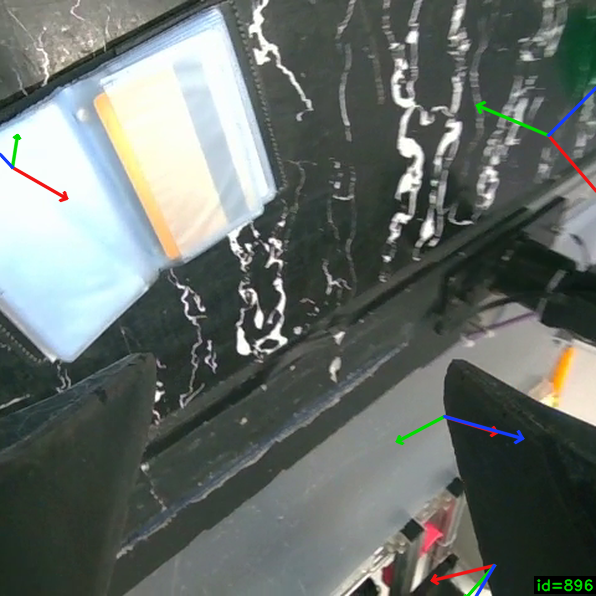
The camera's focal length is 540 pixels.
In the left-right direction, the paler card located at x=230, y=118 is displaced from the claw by 3.1 cm to the left.
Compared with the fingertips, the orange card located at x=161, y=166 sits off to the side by 5.9 cm to the left.
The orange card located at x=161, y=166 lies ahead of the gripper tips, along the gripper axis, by 11.0 cm.
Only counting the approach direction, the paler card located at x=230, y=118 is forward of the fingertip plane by 13.5 cm.
